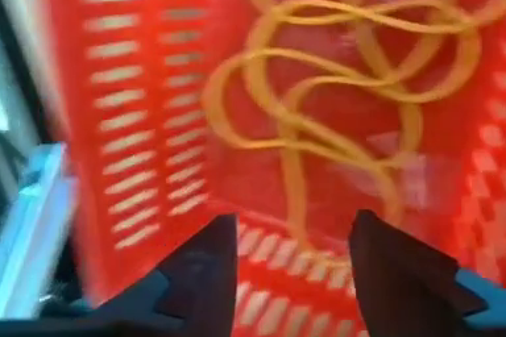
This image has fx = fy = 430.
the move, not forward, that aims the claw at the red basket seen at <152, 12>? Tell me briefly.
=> Move the gripper 4 cm left and 5 cm up.
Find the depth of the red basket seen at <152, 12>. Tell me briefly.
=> 12 cm, roughly.
